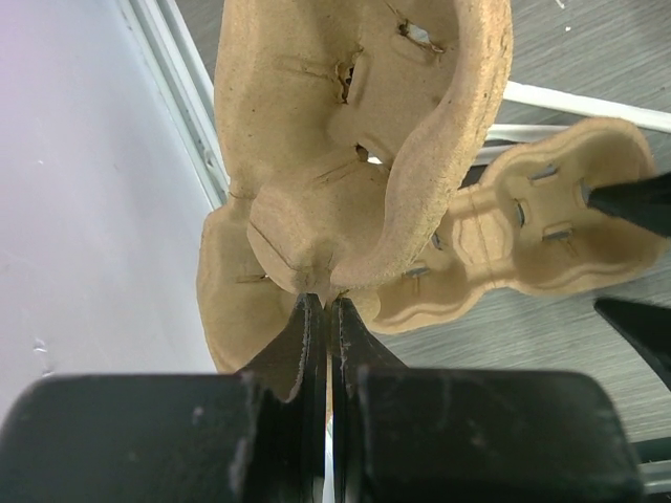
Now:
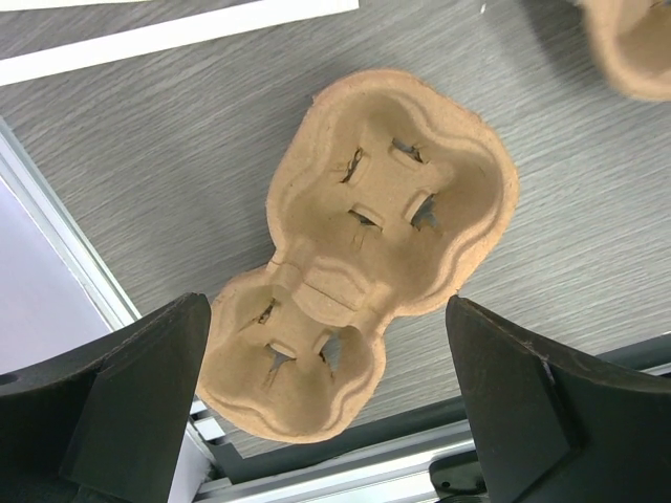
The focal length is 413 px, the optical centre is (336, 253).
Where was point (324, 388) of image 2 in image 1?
hidden
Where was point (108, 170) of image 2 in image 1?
hidden
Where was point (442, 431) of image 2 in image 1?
hidden
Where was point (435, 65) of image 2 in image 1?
hidden
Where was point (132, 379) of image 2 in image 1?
on the gripper
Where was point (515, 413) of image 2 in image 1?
on the gripper
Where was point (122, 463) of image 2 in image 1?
on the gripper
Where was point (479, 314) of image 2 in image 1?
on the gripper
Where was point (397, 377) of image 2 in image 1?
hidden
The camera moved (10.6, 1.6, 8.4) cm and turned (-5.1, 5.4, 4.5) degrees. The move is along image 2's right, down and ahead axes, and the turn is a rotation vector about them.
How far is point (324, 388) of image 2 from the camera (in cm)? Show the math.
Match in image 1: hidden, so can't triangulate
Estimated depth ≈ 25.7 cm
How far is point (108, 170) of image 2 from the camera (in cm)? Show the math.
Match in image 1: hidden, so can't triangulate
Estimated depth ≈ 24.9 cm
